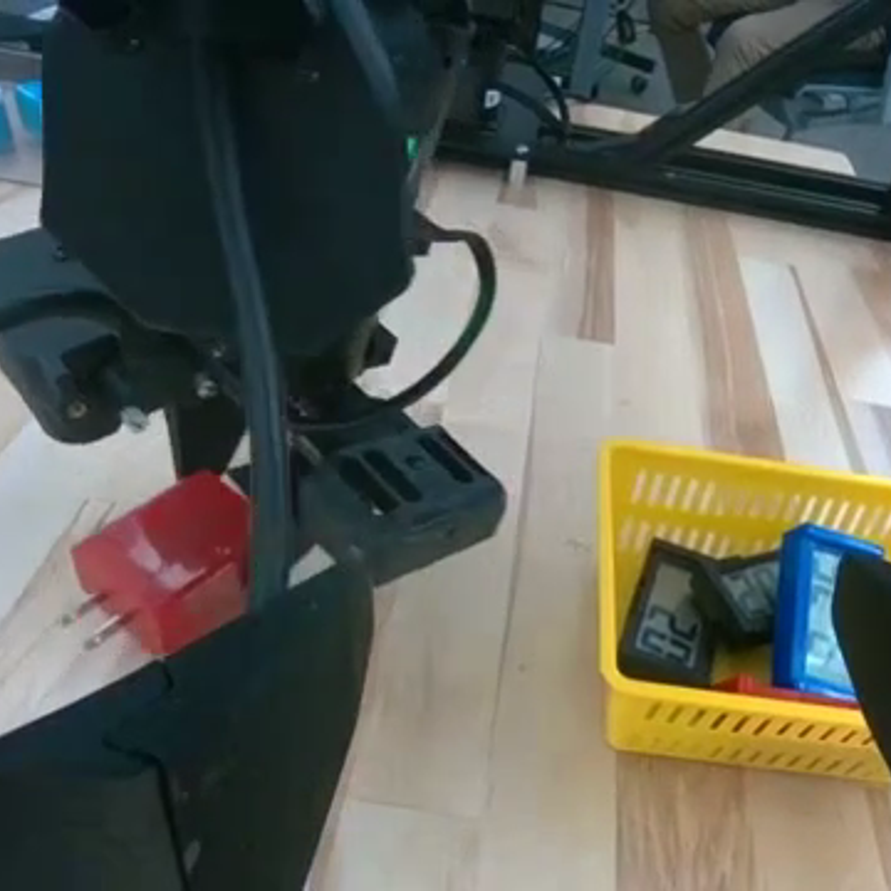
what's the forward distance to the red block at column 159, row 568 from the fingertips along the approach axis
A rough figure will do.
0.13 m.
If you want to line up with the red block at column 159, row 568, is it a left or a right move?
Left.
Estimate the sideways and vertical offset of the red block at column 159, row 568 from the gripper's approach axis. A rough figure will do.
Left 0.13 m, then down 0.06 m.
